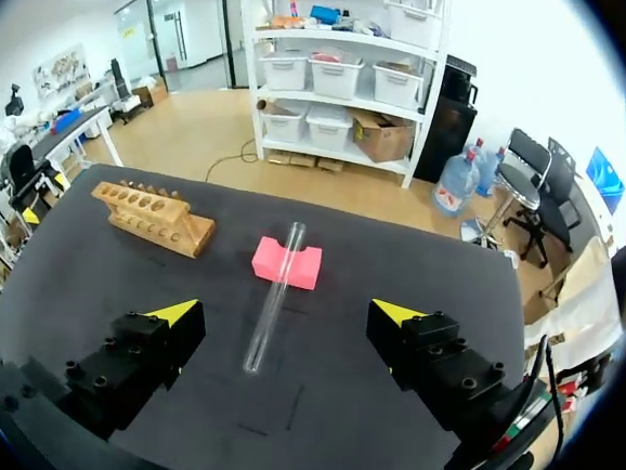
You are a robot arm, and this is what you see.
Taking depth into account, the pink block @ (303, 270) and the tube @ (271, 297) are 0.06 metres apart.
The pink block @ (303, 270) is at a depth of 0.27 metres.
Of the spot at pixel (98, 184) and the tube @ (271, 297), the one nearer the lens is the tube @ (271, 297).
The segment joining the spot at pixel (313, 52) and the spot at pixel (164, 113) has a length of 2.70 metres.
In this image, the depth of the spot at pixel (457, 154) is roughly 1.38 metres.
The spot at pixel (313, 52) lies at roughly 0.98 metres from the camera.
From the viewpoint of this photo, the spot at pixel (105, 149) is 1.94 metres away.
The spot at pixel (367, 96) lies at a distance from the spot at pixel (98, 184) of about 1.43 metres.
